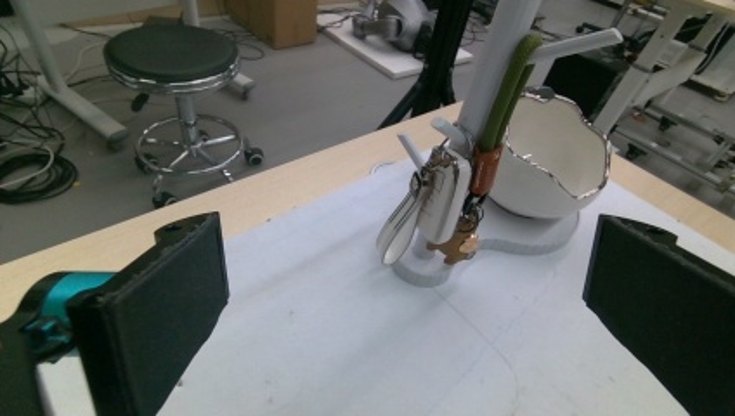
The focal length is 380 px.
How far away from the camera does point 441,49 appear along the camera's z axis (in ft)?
3.919

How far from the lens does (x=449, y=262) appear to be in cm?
30.6

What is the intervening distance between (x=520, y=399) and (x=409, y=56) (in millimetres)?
2178

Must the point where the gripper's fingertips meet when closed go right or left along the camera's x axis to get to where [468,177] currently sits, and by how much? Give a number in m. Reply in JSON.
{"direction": "right", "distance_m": 0.053}

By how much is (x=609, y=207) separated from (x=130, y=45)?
107.8 centimetres

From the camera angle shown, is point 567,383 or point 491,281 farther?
point 491,281

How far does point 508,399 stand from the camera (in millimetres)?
262

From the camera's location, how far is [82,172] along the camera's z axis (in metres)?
1.205

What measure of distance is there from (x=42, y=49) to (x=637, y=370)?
176.7cm

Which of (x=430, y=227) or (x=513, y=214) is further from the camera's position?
(x=513, y=214)

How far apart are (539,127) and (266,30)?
2026mm

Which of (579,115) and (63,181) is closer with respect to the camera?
(579,115)

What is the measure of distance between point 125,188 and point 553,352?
1286 millimetres

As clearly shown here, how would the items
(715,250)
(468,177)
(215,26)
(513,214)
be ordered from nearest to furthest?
(468,177)
(513,214)
(715,250)
(215,26)

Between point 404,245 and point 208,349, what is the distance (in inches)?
6.20

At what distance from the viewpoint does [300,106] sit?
5.543 ft

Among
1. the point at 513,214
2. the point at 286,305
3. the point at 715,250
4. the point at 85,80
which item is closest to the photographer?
the point at 286,305

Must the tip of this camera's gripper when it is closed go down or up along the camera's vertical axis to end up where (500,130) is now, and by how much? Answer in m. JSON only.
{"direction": "up", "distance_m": 0.053}

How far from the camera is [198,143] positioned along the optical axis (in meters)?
1.178

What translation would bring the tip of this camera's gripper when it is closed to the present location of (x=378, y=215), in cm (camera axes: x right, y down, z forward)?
(0.1, 0.0, 25.7)

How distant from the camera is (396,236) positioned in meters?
0.282

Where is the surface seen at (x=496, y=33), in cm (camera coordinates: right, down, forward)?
(6.8, -9.2, 19.8)

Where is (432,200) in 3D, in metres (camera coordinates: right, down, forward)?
(0.044, -0.005, 0.255)

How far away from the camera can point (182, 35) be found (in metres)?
1.008

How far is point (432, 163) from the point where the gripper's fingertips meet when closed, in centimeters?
13.8

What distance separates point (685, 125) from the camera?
2087mm

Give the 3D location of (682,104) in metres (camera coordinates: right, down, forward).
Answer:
(2.098, -0.688, 2.491)
